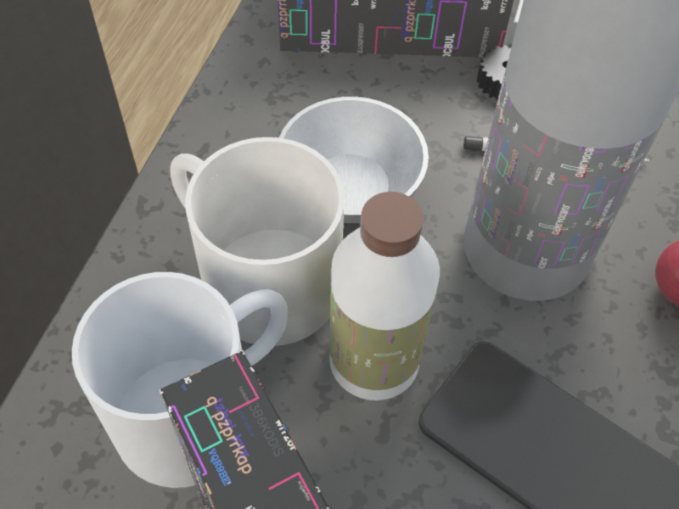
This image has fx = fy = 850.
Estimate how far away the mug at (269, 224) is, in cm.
53.0
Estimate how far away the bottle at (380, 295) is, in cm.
44.1
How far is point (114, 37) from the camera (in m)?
1.887
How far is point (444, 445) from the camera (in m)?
0.501
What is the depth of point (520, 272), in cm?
53.9
